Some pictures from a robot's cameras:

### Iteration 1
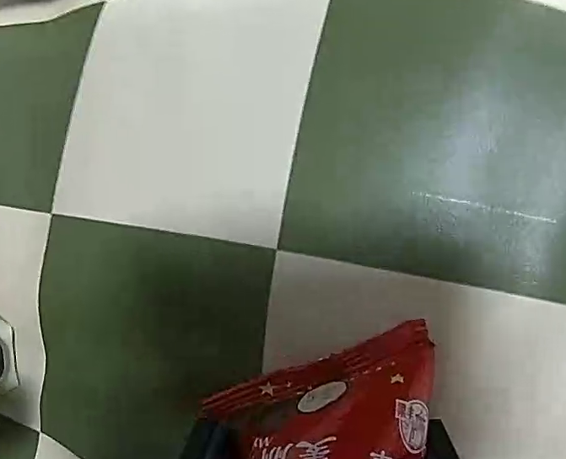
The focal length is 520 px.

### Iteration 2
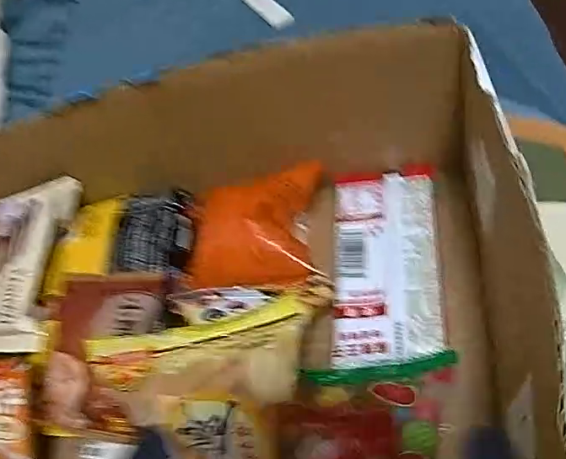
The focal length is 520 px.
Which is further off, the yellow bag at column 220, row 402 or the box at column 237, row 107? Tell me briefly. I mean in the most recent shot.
Farther: the box

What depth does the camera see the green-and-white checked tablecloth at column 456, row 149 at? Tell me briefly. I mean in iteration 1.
About 11 centimeters.

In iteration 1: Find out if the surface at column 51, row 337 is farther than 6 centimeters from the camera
Yes

